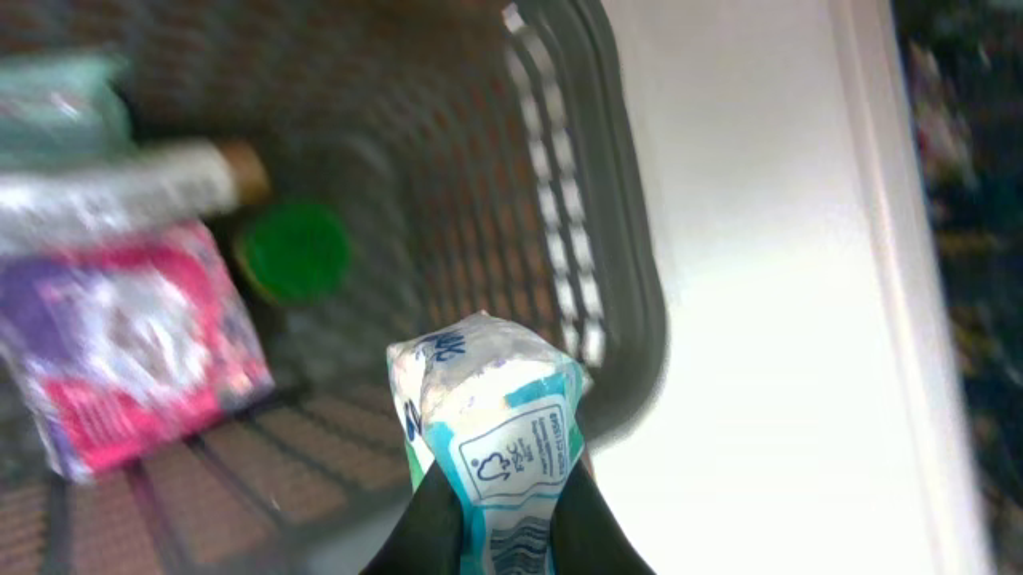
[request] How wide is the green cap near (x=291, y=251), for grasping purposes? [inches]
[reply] approximately 2.9in
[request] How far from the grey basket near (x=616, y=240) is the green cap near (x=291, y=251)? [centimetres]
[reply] approximately 22.6cm
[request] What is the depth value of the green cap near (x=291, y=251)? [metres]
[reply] approximately 0.365m
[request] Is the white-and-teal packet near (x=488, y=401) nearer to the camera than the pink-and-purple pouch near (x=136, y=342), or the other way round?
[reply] the white-and-teal packet
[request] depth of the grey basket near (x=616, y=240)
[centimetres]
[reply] approximately 35.4cm
